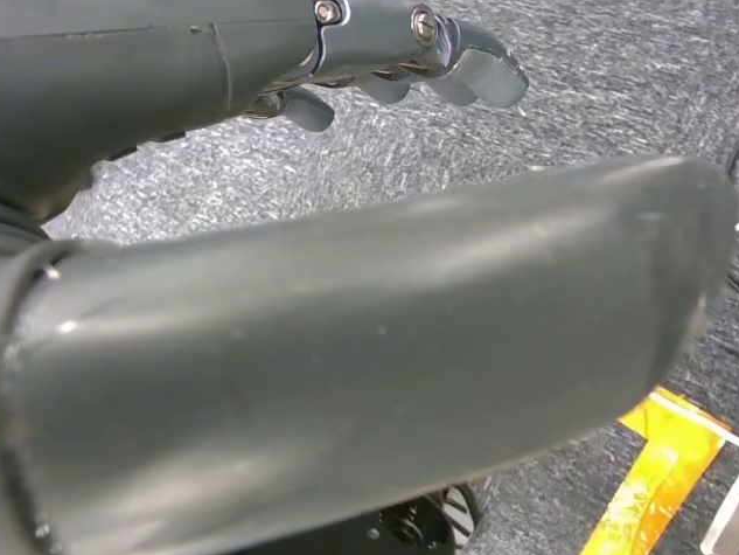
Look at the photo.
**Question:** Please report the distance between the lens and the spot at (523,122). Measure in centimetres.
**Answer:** 43.2 centimetres.

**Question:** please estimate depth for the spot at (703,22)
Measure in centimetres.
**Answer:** 36.6 centimetres.

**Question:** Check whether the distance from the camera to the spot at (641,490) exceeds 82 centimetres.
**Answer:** No.

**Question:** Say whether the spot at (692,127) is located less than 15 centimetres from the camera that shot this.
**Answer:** No.

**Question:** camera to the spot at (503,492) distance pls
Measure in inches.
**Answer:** 17.7 inches.

